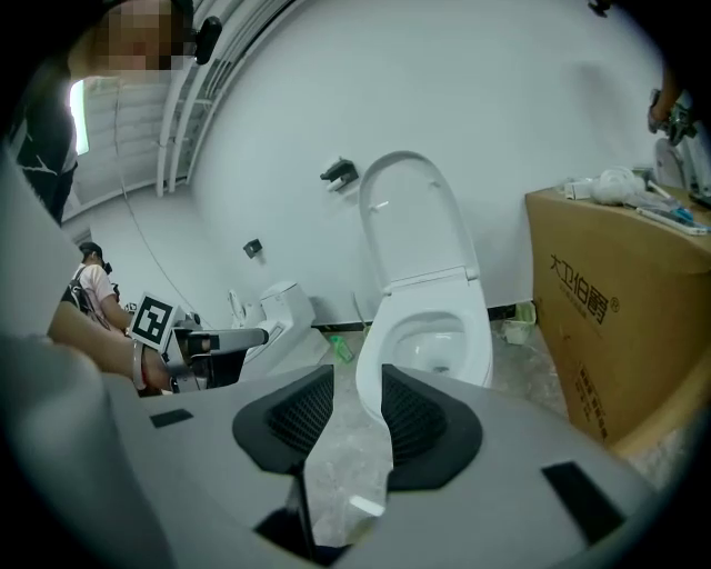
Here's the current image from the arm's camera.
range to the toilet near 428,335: 0.610 metres
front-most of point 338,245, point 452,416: point 452,416
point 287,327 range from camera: 1.059 metres
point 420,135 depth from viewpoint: 0.589 metres
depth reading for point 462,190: 0.634 metres
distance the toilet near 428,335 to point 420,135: 0.876 metres
